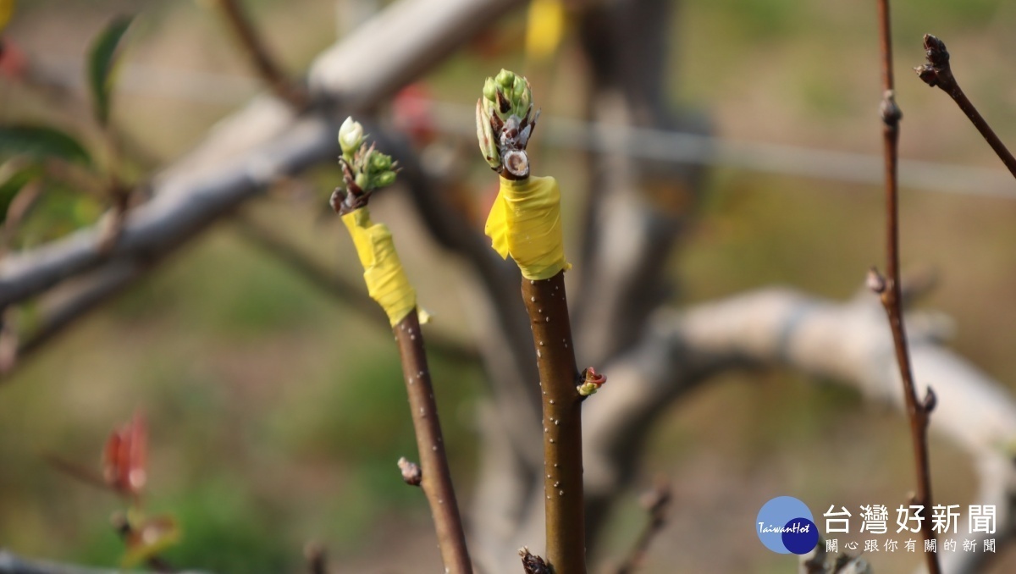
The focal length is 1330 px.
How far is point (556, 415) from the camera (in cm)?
32.7
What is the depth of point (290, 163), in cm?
63.0
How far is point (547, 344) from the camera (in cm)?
32.1
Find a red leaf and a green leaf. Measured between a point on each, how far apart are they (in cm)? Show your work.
Red leaf: pixel (127, 457), depth ≈ 50.8 cm
Green leaf: pixel (105, 65), depth ≈ 56.5 cm
Gap across the image ≈ 16.2 cm
Depth gap = 56.5 - 50.8 = 5.7 cm
Straight-line distance = sqrt(gap across the image^2 + depth gap^2) = sqrt(16.2^2 + 5.7^2) = 17.2 cm
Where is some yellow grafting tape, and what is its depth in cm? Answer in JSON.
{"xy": [381, 265], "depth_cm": 34.4}
